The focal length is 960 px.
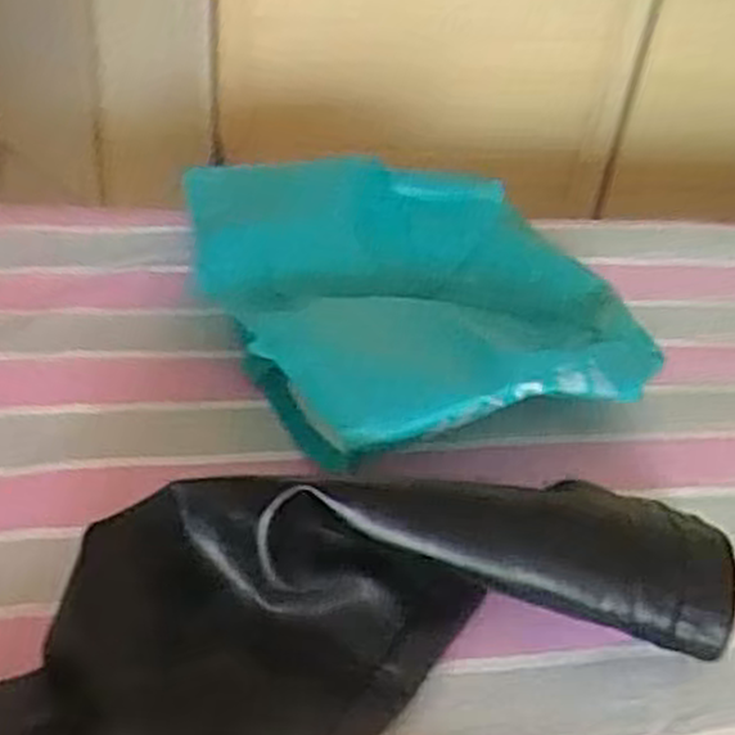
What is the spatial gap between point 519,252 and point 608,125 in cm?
78.8

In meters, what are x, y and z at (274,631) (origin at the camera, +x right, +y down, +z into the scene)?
(-0.052, 0.147, 0.531)

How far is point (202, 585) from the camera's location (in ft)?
1.745

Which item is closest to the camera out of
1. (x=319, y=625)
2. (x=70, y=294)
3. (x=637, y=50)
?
(x=319, y=625)

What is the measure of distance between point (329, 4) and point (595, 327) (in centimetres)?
71.0

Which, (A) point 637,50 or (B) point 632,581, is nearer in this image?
(B) point 632,581

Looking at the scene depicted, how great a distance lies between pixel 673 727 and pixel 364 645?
0.189 meters

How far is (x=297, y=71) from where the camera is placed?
1.431 m

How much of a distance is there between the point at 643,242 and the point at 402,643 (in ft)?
1.914

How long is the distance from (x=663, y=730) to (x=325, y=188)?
543mm

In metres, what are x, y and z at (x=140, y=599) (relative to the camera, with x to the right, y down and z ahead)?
(-0.122, 0.125, 0.512)

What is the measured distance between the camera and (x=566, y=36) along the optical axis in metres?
1.439

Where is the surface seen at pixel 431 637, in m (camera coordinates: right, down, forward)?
(0.037, 0.158, 0.560)

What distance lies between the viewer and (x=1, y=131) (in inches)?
77.55

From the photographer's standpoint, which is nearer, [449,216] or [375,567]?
[375,567]

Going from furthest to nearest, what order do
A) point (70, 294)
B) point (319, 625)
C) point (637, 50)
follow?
point (637, 50), point (70, 294), point (319, 625)

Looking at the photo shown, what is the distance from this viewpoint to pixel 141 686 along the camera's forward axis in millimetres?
481

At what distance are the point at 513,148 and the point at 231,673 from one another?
1261 millimetres

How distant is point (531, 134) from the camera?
158.6 cm

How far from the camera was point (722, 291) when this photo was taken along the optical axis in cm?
97.5

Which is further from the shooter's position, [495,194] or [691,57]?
[691,57]

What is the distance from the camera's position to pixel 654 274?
3.203 feet

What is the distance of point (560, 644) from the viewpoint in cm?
59.9
